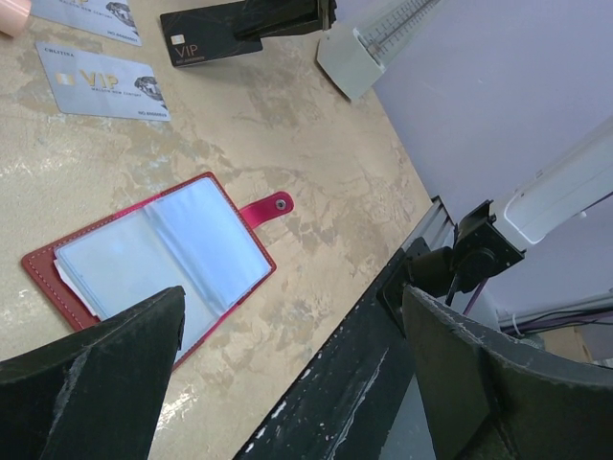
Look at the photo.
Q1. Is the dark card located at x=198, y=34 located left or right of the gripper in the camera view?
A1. Left.

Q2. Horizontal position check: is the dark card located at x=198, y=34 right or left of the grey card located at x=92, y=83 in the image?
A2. Right.

